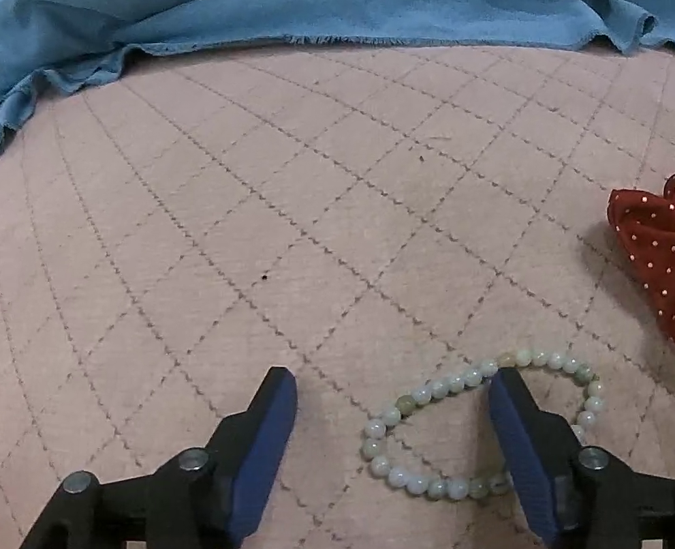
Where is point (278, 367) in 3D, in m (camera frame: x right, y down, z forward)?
(-0.018, 0.027, 0.120)

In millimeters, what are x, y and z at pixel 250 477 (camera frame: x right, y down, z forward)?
(-20, 43, 80)

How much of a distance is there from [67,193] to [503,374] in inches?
9.47

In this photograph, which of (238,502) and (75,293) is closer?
(238,502)

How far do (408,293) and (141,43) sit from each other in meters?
0.321

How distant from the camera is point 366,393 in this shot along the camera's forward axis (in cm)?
12.2

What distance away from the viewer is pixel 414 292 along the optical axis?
139mm

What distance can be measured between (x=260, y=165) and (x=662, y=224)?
168mm

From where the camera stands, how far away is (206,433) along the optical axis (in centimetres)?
12.1

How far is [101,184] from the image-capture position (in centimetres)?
20.4

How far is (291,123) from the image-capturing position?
0.667ft

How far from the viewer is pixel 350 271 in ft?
0.483

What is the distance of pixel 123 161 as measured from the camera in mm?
211

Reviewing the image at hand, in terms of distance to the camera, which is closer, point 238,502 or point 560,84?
point 238,502

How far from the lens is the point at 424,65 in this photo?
22.3 centimetres

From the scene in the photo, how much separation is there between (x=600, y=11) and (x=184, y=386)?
38.8cm

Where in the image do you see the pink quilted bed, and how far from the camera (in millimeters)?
(263, 255), 157 millimeters

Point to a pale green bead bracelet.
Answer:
(410, 483)

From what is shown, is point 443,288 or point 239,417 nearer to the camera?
point 239,417
